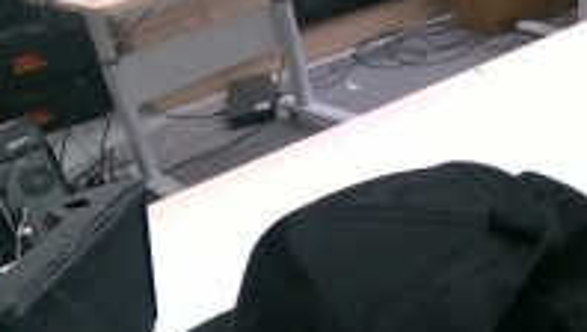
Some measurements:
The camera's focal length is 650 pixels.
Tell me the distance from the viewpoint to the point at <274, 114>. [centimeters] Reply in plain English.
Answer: The point at <274, 114> appears at a camera distance of 229.8 cm.
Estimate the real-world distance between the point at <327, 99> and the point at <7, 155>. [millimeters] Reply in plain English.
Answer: Taking depth into account, the point at <327, 99> and the point at <7, 155> are 1137 mm apart.
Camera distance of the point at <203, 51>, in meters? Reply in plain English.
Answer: In camera coordinates, the point at <203, 51> has a depth of 1.949 m.
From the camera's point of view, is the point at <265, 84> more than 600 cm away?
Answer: No
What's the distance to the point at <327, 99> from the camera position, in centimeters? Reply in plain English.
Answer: The z-distance from the camera to the point at <327, 99> is 236.0 cm.
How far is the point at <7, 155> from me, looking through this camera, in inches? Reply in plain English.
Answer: The point at <7, 155> sits 62.5 in from the camera.
